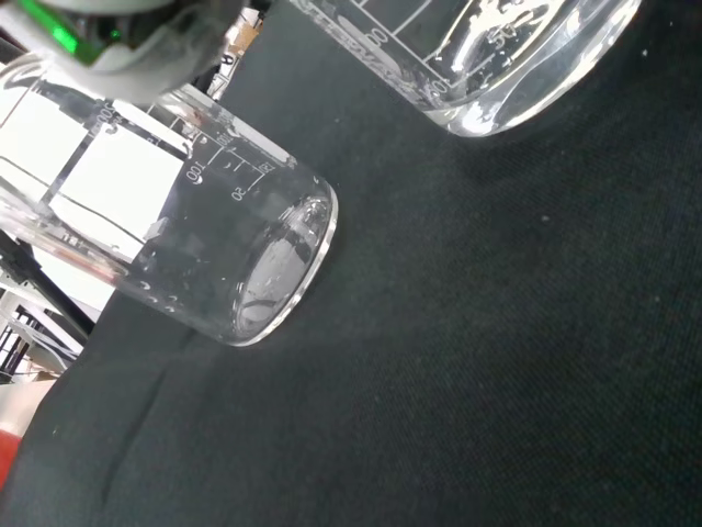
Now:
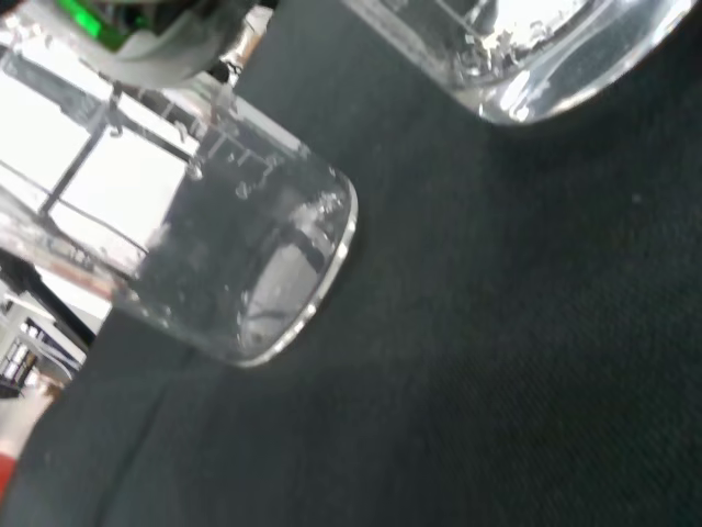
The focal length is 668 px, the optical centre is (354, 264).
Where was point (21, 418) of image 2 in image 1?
[21, 401]
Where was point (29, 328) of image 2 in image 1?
[20, 316]
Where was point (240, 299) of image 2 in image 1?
[236, 288]
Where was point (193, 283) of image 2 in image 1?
[195, 274]
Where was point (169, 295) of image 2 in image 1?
[175, 284]
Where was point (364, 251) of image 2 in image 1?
[343, 248]
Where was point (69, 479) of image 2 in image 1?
[76, 450]
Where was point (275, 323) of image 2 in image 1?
[266, 309]
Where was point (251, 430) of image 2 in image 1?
[244, 400]
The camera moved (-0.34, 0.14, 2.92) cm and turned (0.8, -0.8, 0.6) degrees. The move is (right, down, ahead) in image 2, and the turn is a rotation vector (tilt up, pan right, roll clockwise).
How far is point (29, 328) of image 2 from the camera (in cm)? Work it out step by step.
Match in image 1: (20, 316)
Lens distortion: small
Without the rotation = (20, 316) rotated by (-0.8, 0.8, -0.6) degrees = (32, 328)
Parallax in x = 32 − 29 = 3 px, too small to triangulate
Depth ≈ 184.6 cm
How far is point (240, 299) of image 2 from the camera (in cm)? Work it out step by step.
Match in image 1: (236, 288)
Lens distortion: small
Without the rotation = (236, 288) rotated by (-0.8, 0.8, -0.6) degrees = (246, 298)
Parallax in x = 246 − 240 = 6 px, too small to triangulate
Depth ≈ 17.2 cm
